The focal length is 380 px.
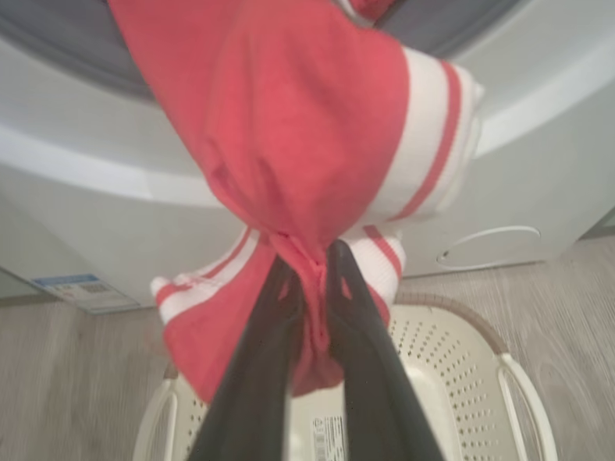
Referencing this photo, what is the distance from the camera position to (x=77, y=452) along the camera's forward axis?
474mm

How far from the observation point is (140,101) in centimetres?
24.7

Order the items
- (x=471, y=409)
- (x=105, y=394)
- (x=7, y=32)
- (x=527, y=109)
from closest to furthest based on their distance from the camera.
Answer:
1. (x=7, y=32)
2. (x=527, y=109)
3. (x=471, y=409)
4. (x=105, y=394)

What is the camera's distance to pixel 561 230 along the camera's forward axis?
41.6 centimetres

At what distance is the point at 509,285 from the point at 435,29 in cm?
41.8

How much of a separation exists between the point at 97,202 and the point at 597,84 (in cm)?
36.2

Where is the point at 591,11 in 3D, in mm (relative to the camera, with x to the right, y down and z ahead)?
(164, -127, 206)

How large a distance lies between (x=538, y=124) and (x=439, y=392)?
333 millimetres

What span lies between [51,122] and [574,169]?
0.399 meters

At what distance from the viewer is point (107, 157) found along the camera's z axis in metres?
0.284

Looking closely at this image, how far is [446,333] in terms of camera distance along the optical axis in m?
0.380

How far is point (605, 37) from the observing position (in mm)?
216

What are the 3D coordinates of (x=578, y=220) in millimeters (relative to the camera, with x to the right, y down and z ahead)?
(297, -11, 398)

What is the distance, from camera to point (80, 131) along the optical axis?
0.863ft

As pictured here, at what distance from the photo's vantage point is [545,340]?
18.71 inches

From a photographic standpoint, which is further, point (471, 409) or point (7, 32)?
point (471, 409)

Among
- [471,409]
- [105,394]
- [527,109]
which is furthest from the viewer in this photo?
[105,394]

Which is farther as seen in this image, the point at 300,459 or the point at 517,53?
the point at 300,459

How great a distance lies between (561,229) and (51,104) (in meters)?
0.487

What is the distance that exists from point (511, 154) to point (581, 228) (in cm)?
21.6

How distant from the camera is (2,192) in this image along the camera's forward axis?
28.4cm

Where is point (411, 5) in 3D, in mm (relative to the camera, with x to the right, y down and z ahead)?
(62, -134, 222)

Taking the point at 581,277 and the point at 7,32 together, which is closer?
the point at 7,32
